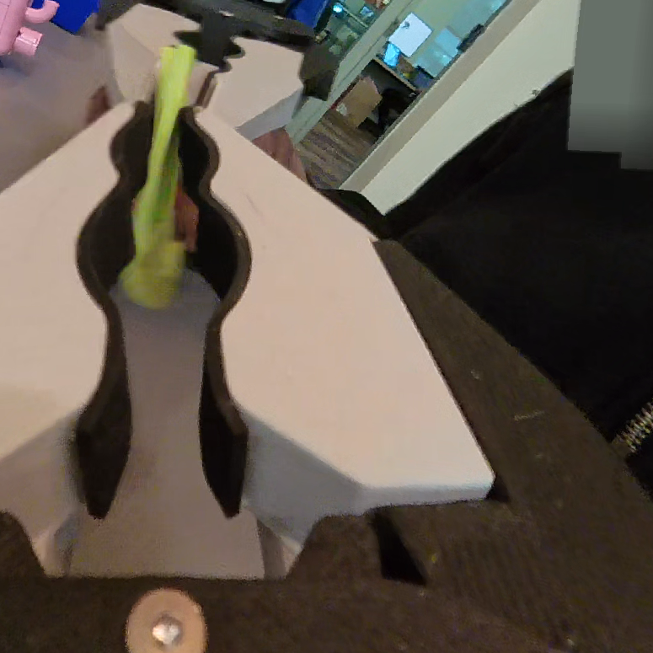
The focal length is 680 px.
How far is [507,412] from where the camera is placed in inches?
3.19

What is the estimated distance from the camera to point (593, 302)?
27.2 centimetres

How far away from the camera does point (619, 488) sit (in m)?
0.077

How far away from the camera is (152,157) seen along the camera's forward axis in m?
0.114

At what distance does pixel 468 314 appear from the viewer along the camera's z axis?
0.091 meters

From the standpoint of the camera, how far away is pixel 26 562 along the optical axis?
59mm
